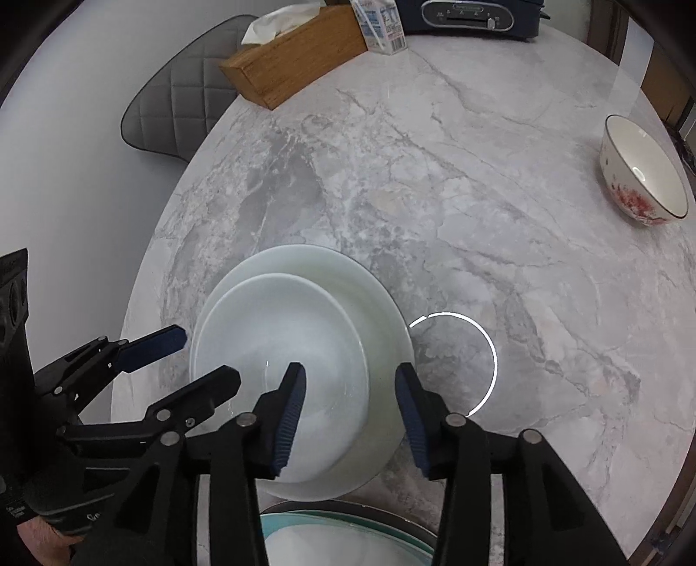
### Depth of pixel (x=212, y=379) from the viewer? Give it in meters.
about 0.118 m

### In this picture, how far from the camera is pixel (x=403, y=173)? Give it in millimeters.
about 220 mm

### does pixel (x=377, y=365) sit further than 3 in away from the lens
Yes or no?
yes

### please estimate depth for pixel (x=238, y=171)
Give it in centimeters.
about 29.0 cm

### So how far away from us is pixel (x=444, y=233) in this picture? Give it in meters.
about 0.198 m

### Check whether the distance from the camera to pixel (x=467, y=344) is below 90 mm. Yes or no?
no

